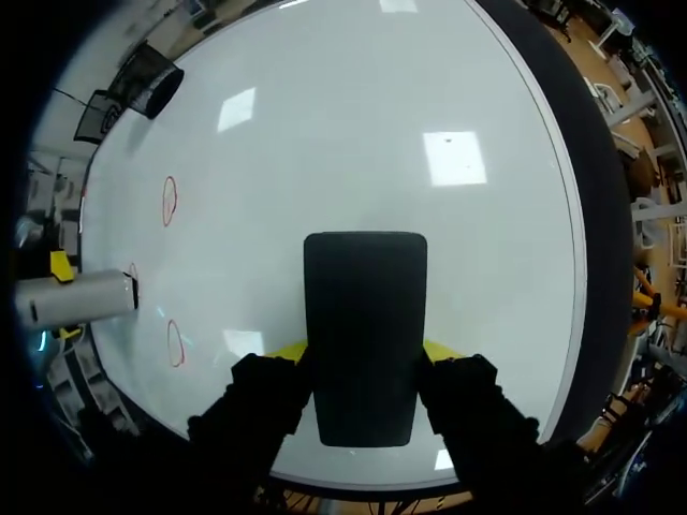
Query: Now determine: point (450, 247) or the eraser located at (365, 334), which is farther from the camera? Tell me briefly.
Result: Looks like point (450, 247).
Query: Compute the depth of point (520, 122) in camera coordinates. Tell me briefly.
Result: Somewhere near 4.4 in.
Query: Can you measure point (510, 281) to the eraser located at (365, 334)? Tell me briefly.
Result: Estimated: 3.9 in.
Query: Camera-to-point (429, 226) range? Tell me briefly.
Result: It's 4.9 in away.
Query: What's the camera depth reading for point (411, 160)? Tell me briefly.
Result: Depth: 4.9 in.
